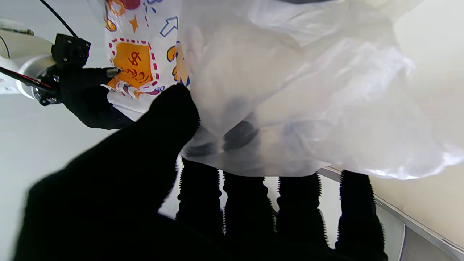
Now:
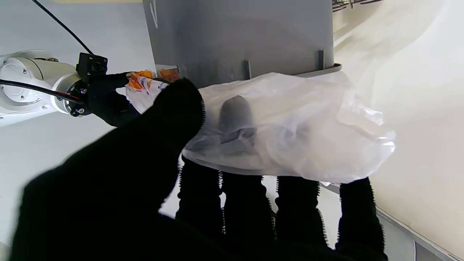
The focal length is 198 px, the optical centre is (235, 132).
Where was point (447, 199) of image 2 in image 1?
[446, 181]
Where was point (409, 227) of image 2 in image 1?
[401, 211]
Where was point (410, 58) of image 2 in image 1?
[419, 21]
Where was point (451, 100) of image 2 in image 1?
[463, 69]
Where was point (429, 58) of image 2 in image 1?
[442, 20]
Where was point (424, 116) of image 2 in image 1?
[430, 88]
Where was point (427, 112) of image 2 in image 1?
[433, 84]
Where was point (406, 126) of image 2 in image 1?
[409, 100]
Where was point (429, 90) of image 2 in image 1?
[438, 58]
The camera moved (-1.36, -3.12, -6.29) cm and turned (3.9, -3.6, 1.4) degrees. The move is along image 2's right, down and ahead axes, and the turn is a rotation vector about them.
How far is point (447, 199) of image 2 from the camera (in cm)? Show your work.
Match in image 1: (446, 181)
Lens distortion: too large to triangulate
Depth: about 37.7 cm
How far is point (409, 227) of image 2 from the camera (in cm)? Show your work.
Match in image 1: (401, 211)
Lens distortion: small
Corrected for the turn = (401, 211) rotated by (-3.9, 3.6, -1.4) degrees = (431, 228)
Disparity in x = 431 - 409 = 22 px
Pixels from centre = 431 - 235 = 196 px
Depth = (focal length * move right - pixels from centre * move ahead) / disparity = (198 * (-1.36) - 196 * (-6.29)) / 22 = (-269.28 - (-1232.84)) / 22 = 963.56 / 22 = 43.8 cm
